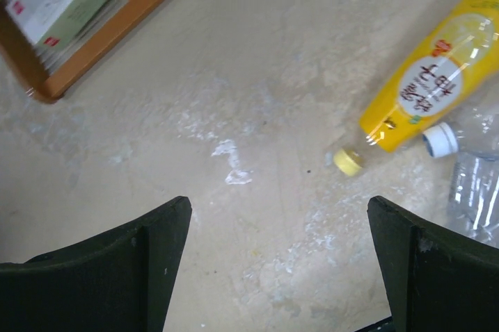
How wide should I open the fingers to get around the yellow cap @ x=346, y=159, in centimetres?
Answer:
approx. 3.0 centimetres
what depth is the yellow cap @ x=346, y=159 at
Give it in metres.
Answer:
approx. 0.306 metres
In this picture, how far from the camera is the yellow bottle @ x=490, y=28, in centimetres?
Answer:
approx. 23.2 centimetres
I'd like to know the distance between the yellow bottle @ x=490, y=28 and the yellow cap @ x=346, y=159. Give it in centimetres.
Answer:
approx. 15.8 centimetres
